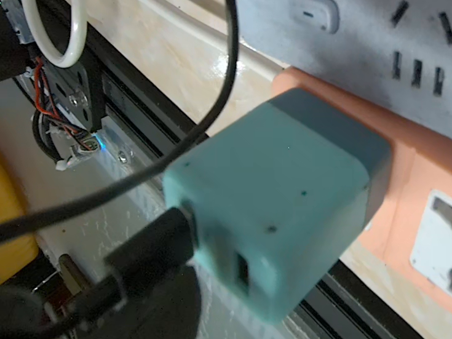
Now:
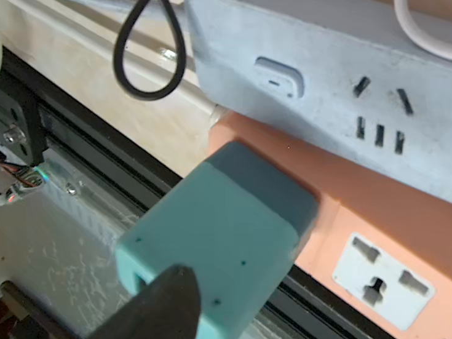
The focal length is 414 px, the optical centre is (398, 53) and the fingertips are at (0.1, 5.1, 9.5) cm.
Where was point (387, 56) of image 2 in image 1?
out of view
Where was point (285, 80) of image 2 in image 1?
[319, 10]
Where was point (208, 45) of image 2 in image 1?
out of view
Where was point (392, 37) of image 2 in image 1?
out of view
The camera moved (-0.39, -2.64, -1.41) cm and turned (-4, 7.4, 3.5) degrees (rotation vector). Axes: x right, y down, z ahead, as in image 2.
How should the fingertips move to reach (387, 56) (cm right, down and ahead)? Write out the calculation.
In image 1: out of view, so can't triangulate
Depth: about 11.5 cm
Right of the camera = (x - centre x) * depth / focal length = (387 - 398) * 11.5 / 414 = -0.3 cm
Down from the camera = (y - centre y) * depth / focal length = (56 - 53) * 11.5 / 414 = 0.1 cm
Offset = (right, down, depth) - fingertips = (-0.3, 0.1, 11.5) - (0.1, 5.1, 9.5) = (-0.4, -5.0, 2.0) cm
Between the fingers? no
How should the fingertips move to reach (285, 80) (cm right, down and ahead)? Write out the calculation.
In image 1: (319, 10)
Lens distortion: small
With the camera's turn undone = (319, 10) rotated by (4, -7.4, -3.5) degrees = (257, -15)
Disparity in y = -15 - 80 = -95 px
Pixels from centre = -15 - 53 = -68 px
Depth = (focal length * move down - pixels from centre * move ahead) / disparity = (414 * (-2.64) - (-68) * (-1.41)) / (-95) = (-1092.96 - 95.88) / (-95) = -1188.84 / (-95) = 12.5 cm
Right of the camera = (x - centre x) * depth / focal length = (285 - 398) * 12.5 / 414 = -3.4 cm
Down from the camera = (y - centre y) * depth / focal length = (80 - 53) * 12.5 / 414 = 0.8 cm
Offset = (right, down, depth) - fingertips = (-3.4, 0.8, 12.5) - (0.1, 5.1, 9.5) = (-3.5, -4.3, 3.0) cm
Between the fingers? no
